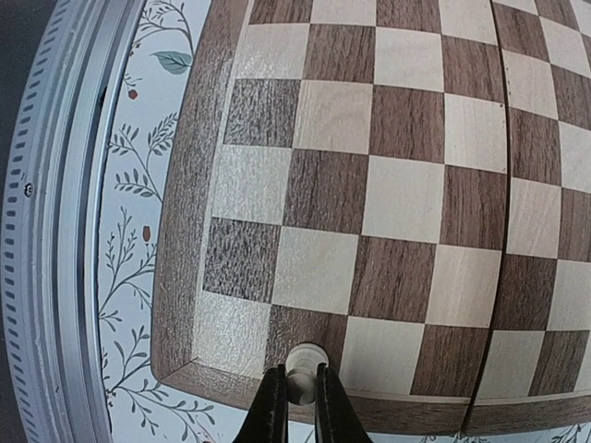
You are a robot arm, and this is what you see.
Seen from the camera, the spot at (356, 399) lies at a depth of 4.3 inches.
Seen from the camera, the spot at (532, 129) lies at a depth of 4.1 inches.
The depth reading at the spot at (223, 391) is 4.7 inches.
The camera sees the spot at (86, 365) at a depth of 6.3 inches.
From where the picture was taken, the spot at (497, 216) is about 4.1 inches away.
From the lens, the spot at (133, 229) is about 6.3 inches away.
